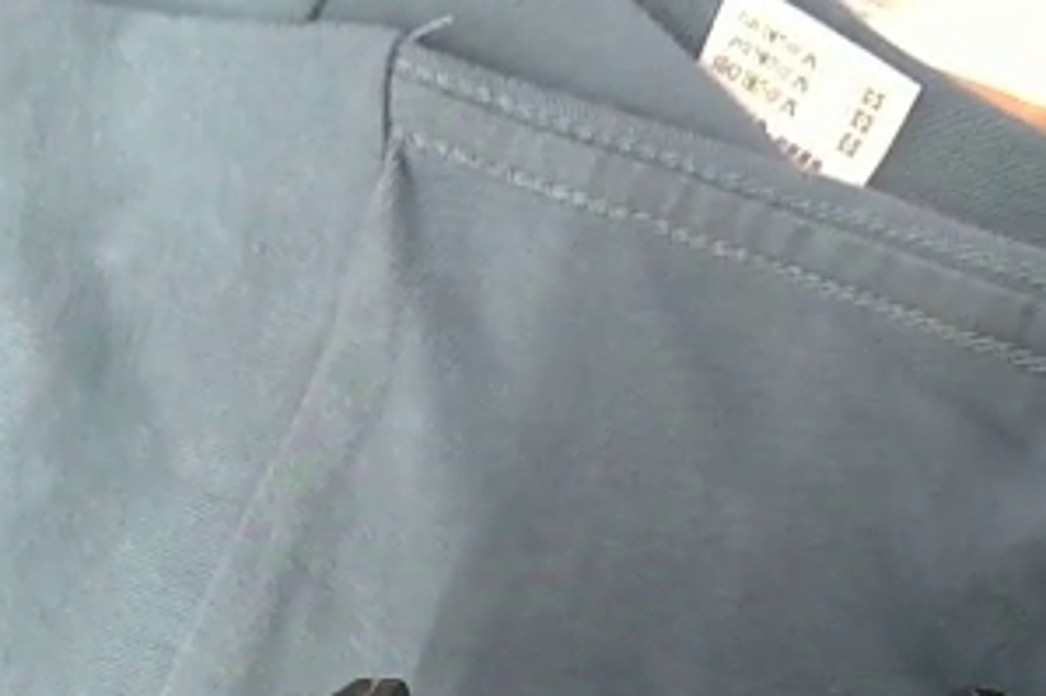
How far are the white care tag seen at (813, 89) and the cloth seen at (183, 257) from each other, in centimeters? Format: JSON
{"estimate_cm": 8.1}

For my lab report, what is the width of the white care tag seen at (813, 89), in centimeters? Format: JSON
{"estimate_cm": 1.4}

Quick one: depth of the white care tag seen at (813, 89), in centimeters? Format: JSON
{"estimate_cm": 16.2}

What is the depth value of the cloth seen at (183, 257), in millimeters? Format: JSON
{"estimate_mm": 173}

